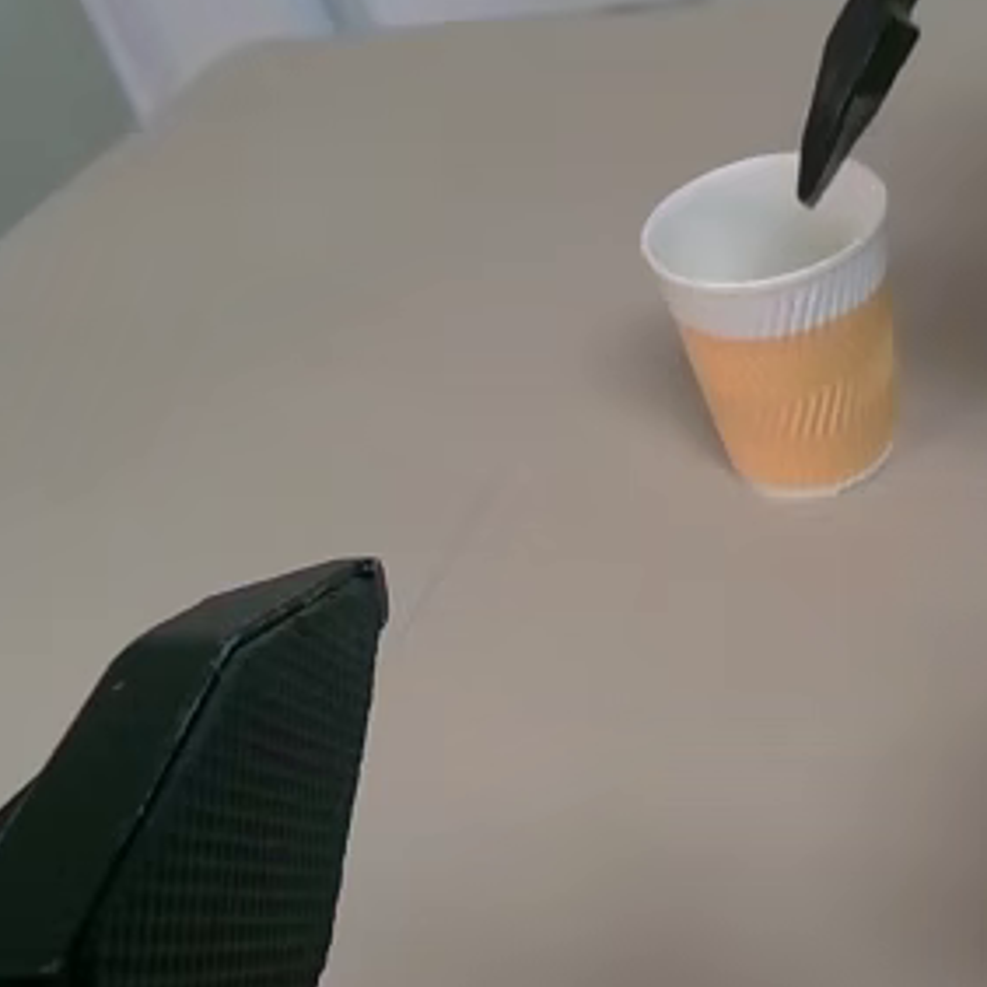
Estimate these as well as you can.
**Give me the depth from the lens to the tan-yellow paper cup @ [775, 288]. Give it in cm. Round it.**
37 centimeters

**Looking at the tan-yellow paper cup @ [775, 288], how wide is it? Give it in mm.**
60 millimeters

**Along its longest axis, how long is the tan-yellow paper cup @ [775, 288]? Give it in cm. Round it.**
10 centimeters

